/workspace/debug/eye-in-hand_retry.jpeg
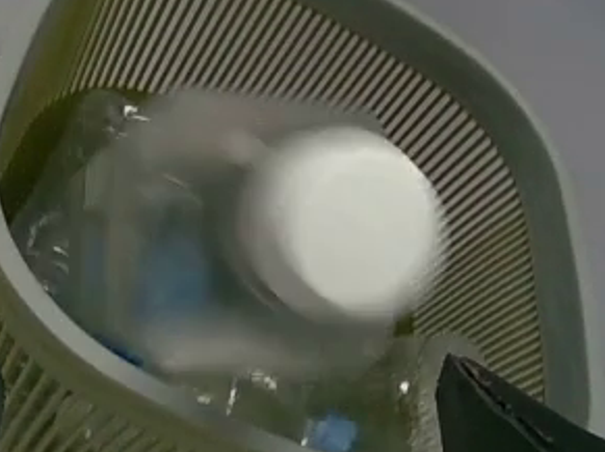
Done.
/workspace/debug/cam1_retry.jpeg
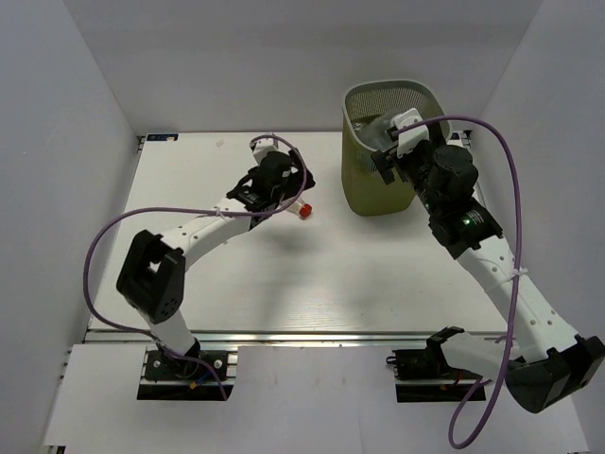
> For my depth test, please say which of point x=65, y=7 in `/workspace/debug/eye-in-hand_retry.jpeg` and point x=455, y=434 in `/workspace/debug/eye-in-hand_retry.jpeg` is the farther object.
Point x=65, y=7 in `/workspace/debug/eye-in-hand_retry.jpeg`.
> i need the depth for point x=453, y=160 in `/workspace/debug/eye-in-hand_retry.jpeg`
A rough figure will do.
17 inches.
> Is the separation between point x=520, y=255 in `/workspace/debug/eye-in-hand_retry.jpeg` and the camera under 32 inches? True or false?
True.
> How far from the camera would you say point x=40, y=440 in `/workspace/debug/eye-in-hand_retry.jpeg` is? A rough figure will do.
11 inches.
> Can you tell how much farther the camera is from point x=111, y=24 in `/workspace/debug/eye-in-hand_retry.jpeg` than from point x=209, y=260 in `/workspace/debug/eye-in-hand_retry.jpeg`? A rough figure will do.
3 inches.
